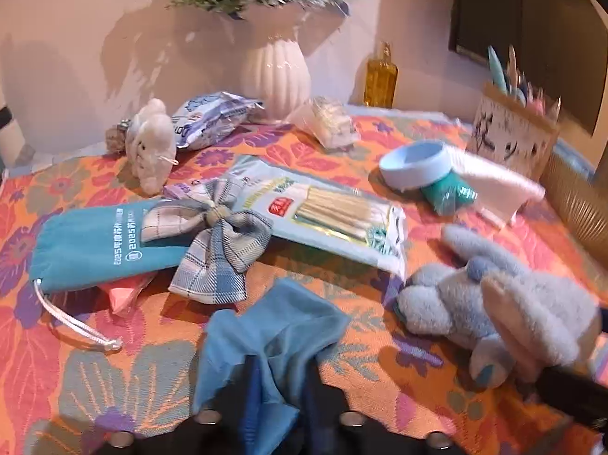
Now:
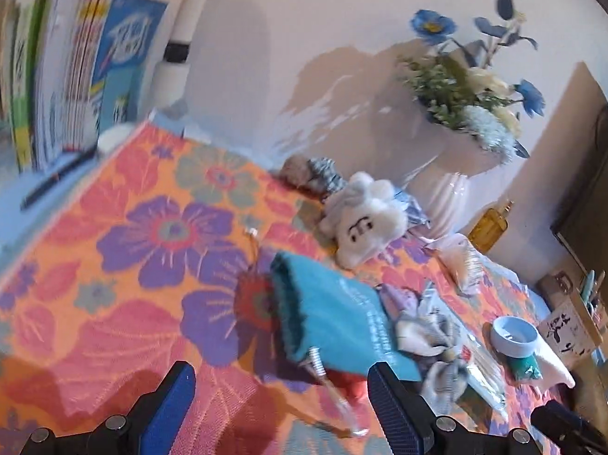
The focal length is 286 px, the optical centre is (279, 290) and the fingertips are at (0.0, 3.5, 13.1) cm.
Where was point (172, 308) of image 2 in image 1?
[11, 302]
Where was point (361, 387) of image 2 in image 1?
[112, 299]
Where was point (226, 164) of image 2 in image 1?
[64, 172]
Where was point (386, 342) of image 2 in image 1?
[133, 242]
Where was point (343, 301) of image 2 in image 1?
[81, 227]
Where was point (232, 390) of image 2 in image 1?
[36, 341]
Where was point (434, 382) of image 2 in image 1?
[199, 257]
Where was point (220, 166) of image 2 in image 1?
[59, 177]
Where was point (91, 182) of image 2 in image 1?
out of view
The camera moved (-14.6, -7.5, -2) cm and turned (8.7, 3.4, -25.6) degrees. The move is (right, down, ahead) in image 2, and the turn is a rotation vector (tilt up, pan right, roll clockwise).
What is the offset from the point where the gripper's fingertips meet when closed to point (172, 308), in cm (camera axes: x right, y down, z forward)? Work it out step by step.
Match in image 1: (11, 302)
Lens distortion: too large to triangulate
Depth ≈ 16.3 cm
Right of the camera ≈ -6.4 cm
Down from the camera ≈ 1.1 cm
From the fingertips = (right, down, depth) − fingertips = (-6.4, 1.1, 16.3) − (0.0, 3.5, 13.1) = (-6.4, -2.4, 3.2) cm
Between the fingers? no
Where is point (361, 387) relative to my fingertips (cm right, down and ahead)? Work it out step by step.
Match in image 1: (112, 299)
Lens distortion: too large to triangulate
Depth ≈ 15.8 cm
Right of the camera ≈ 4.9 cm
Down from the camera ≈ 5.8 cm
From the fingertips = (right, down, depth) − fingertips = (4.9, 5.8, 15.8) − (0.0, 3.5, 13.1) = (4.9, 2.3, 2.7) cm
Between the fingers? no
